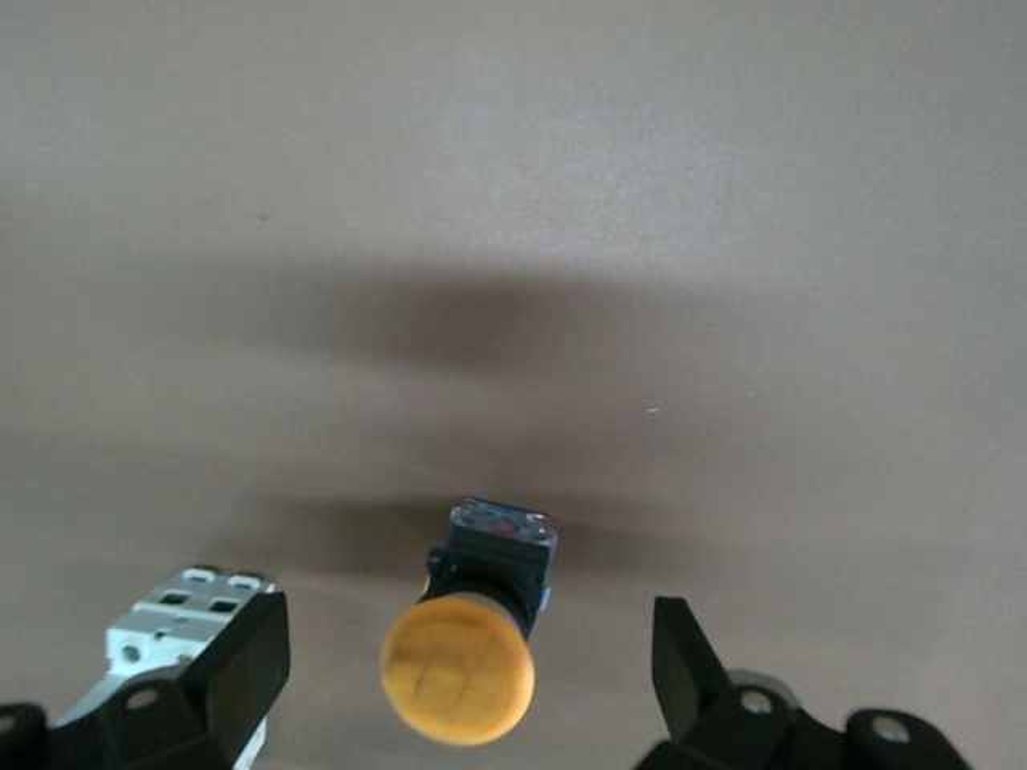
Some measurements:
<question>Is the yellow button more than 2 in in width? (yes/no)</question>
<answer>no</answer>
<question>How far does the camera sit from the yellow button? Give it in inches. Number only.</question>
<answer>5.8</answer>
